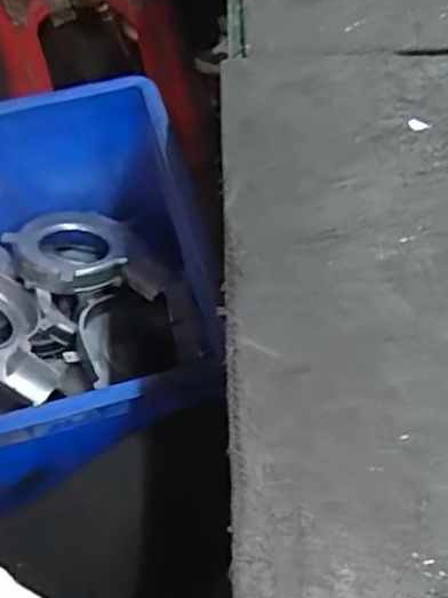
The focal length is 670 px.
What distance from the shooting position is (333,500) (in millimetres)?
344

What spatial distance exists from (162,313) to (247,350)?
1.562 ft

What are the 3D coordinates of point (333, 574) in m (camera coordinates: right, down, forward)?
(0.055, 0.139, 0.322)

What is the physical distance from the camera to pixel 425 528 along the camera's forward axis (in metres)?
0.330

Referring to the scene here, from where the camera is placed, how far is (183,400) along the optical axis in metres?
0.576

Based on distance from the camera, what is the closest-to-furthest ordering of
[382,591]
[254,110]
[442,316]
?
[382,591] < [442,316] < [254,110]

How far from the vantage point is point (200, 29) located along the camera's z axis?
1323 mm

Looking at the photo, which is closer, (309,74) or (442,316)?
(442,316)

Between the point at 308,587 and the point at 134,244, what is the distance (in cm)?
60.0

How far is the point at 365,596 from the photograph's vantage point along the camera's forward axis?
12.40 inches

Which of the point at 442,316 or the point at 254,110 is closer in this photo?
the point at 442,316

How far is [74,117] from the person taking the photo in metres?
0.811

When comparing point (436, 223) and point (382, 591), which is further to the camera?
point (436, 223)

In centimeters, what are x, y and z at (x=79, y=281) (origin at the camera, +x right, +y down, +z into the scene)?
(-16.7, -1.7, 81.8)

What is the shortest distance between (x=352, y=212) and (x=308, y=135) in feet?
0.250

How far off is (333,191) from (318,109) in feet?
0.253

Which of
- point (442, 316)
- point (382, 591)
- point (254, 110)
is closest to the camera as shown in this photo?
point (382, 591)

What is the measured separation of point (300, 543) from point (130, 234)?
23.98 inches

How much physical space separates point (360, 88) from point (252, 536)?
34.8cm

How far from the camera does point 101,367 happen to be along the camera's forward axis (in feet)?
2.662

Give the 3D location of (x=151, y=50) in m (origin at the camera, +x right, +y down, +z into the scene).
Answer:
(-0.134, -0.473, 1.385)

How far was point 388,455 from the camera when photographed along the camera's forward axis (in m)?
0.355

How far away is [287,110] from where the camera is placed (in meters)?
0.510
